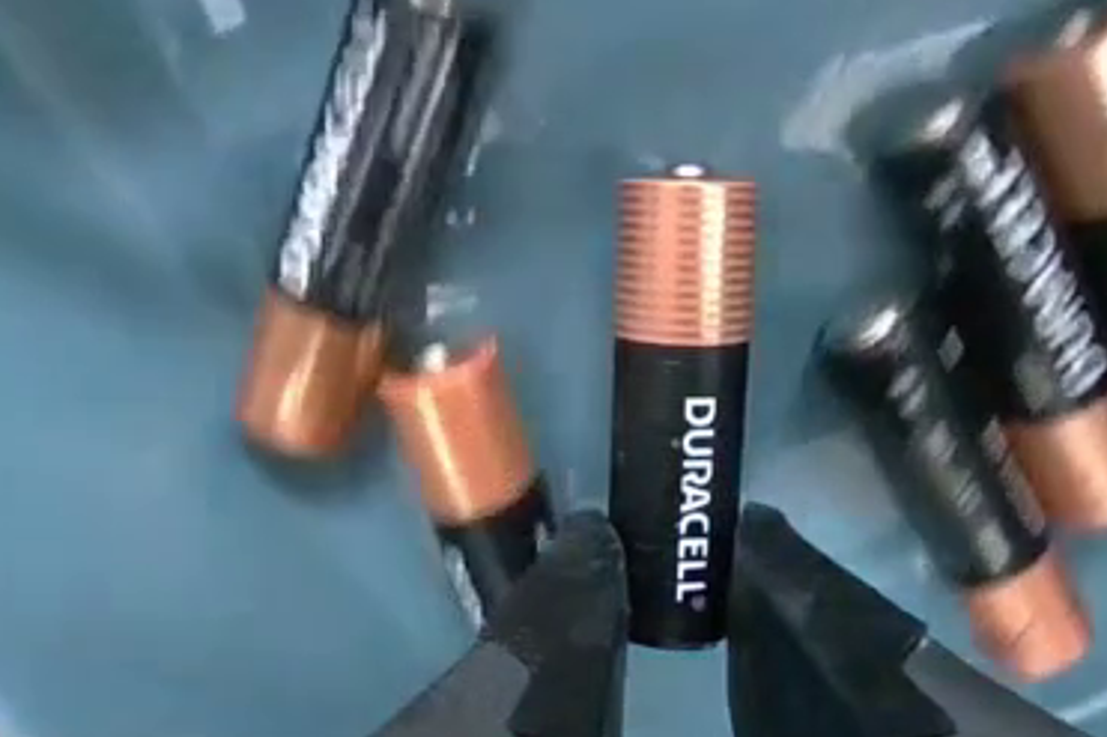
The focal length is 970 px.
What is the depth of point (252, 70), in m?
0.099
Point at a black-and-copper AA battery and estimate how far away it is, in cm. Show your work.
Location: (684, 246)
Edge pixels: (674, 646), (688, 166)
Size in pixels = sqrt((688 - 674)^2 + (646 - 166)^2) = 480 px
Actual size: about 4.8 cm
Distance = focal length * actual size / size in pixels = 970 * 4.8 / 480 = 9.7 cm
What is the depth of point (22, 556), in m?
0.082
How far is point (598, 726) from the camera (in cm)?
6.2
